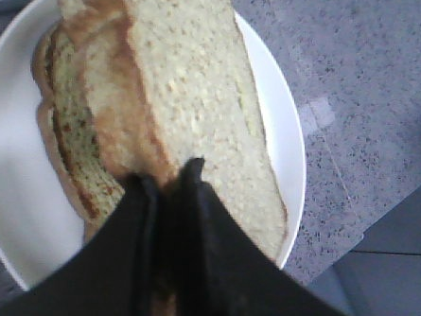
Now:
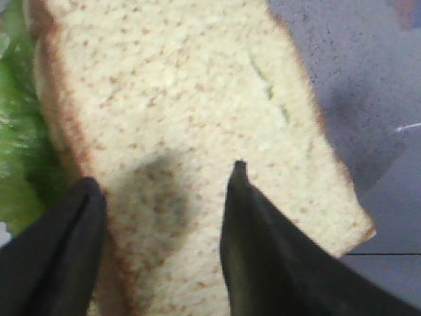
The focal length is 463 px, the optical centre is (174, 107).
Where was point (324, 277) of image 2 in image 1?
on the gripper
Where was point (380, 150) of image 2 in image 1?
out of view
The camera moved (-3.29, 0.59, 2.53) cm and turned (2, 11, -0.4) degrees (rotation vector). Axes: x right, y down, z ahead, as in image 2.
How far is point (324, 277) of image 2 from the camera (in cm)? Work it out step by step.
In image 1: it moves with the camera, so can't triangulate
Depth ≈ 7.5 cm
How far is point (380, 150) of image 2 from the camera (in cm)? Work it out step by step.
In image 1: out of view, so can't triangulate
Depth ≈ 38.3 cm
